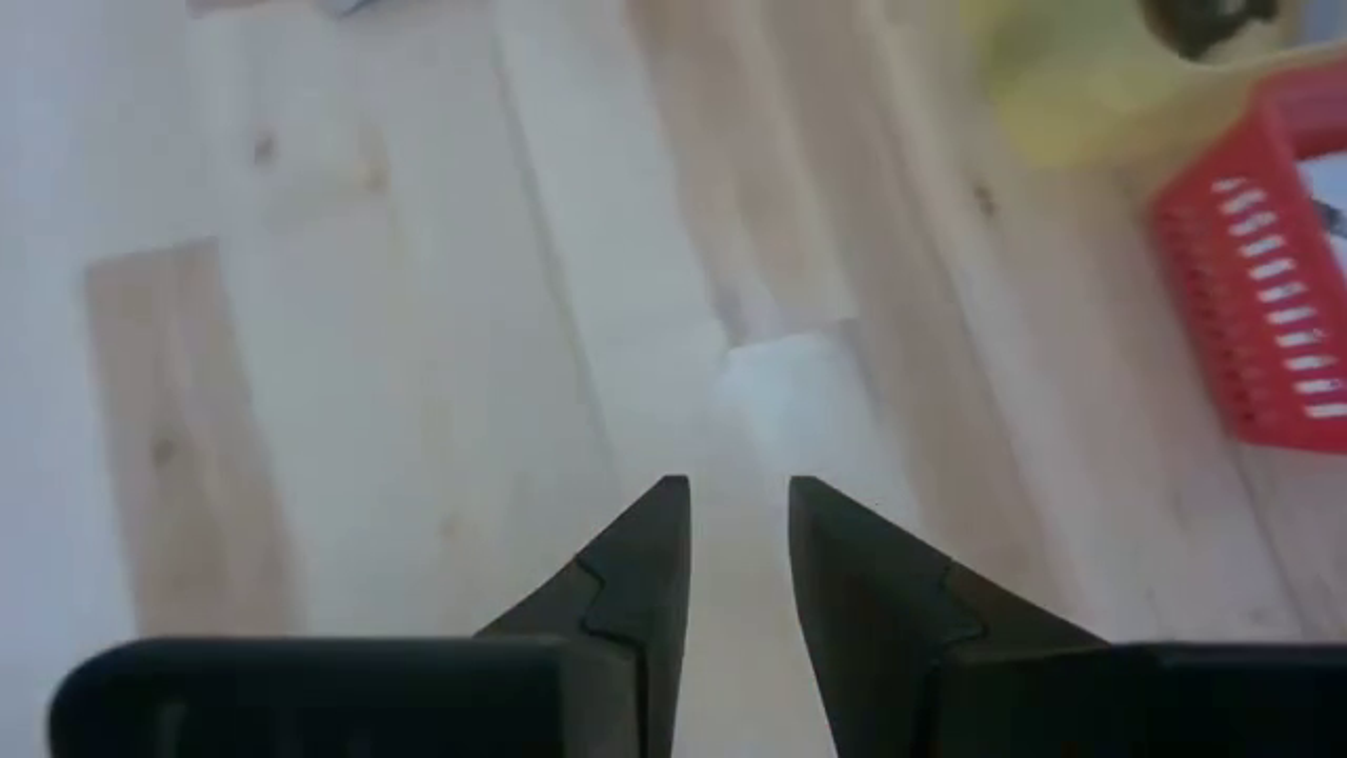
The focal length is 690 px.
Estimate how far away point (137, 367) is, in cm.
19.1
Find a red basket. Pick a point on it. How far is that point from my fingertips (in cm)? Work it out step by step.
Where the fingertips would meet: pixel (742, 500), depth ~ 10.9 cm
Red basket: pixel (1236, 224), depth ~ 19.7 cm
Ahead = object depth - fingertip depth = 19.7 - 10.9 = 8.8 cm
Right of the fingertips ~ 15.2 cm
Down from the fingertips ~ -6.5 cm
Total distance = sqrt(ahead**2 + right**2 + down**2) = sqrt(8.8**2 + 15.2**2 + (-6.5)**2) = 18.7 cm
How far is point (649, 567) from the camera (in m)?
0.073
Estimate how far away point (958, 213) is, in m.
0.231
